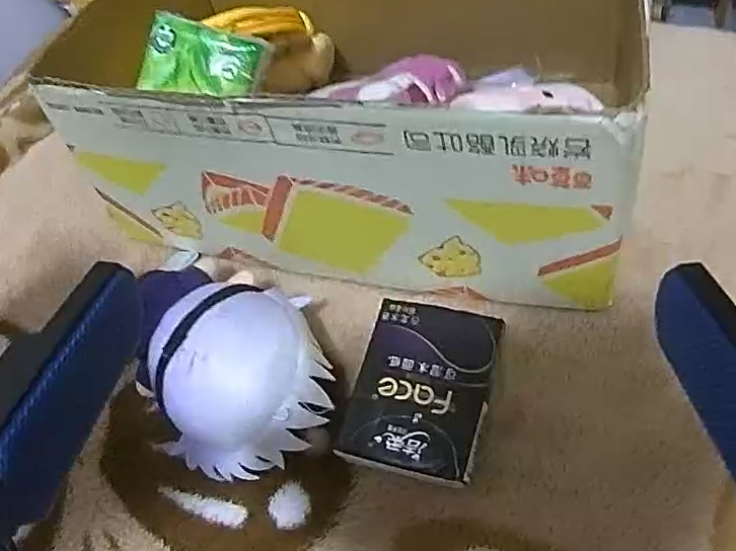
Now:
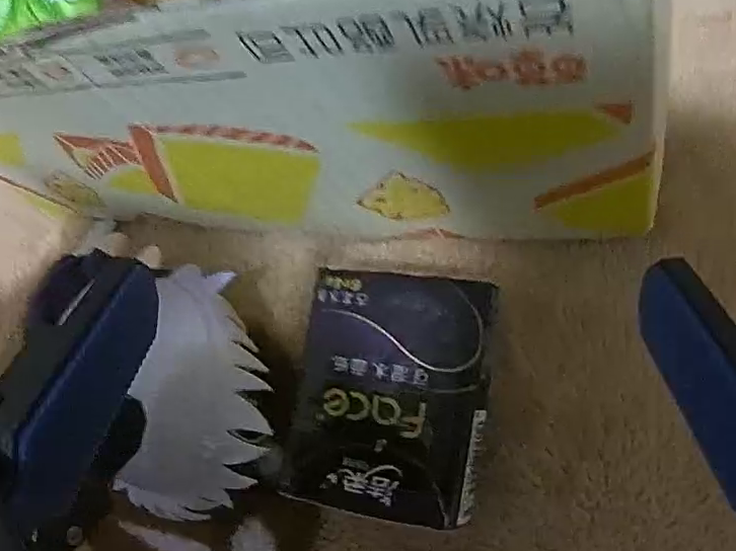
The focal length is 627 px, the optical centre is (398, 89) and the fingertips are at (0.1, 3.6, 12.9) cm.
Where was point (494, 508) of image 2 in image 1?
[481, 483]
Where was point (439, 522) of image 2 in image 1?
[452, 474]
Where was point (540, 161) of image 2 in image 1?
[550, 241]
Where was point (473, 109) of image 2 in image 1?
[522, 198]
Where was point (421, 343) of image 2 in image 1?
[454, 352]
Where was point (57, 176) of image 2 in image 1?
[172, 206]
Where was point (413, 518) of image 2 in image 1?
[434, 471]
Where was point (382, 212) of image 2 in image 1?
[432, 268]
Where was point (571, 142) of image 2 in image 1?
[572, 229]
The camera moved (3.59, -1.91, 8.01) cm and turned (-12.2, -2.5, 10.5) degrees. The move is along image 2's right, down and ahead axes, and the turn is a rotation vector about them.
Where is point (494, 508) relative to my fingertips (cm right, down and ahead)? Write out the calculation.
Match in image 1: (481, 483)
Lens distortion: noticeable, but triangulation still works here
With the camera's turn undone = (481, 483) rotated by (12.2, 2.5, -10.5) degrees = (552, 298)
Parallax in y = 298 - 508 = -210 px
Pixels from centre = 298 - 89 = 209 px
Depth = (focal length × move down - pixels from centre × move ahead) / parallax = (627 × (-1.91) - 209 × 8.01) / (-210) = (-1197.57 - 1674.09) / (-210) = -2871.66 / (-210) = 13.7 cm
Right of the camera ≈ 2.5 cm
Down from the camera ≈ 11.1 cm
Offset = (right, down, depth) - fingertips = (2.5, 11.1, 13.7) - (0.1, 3.6, 12.9) = (2.4, 7.5, 0.8) cm
Between the fingers? no
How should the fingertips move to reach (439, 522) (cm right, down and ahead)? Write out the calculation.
Match in image 1: (452, 474)
Lens distortion: noticeable, but triangulation still works here
With the camera's turn undone = (452, 474) rotated by (12.2, 2.5, -10.5) degrees = (525, 295)
Parallax in y = 295 - 522 = -227 px
Pixels from centre = 295 - 89 = 206 px
Depth = (focal length × move down - pixels from centre × move ahead) / parallax = (627 × (-1.91) - 206 × 8.01) / (-227) = (-1197.57 - 1650.06) / (-227) = -2847.63 / (-227) = 12.5 cm
Right of the camera ≈ 1.0 cm
Down from the camera ≈ 10.4 cm
Offset = (right, down, depth) - fingertips = (1.0, 10.4, 12.5) - (0.1, 3.6, 12.9) = (0.9, 6.8, -0.4) cm
Between the fingers? no
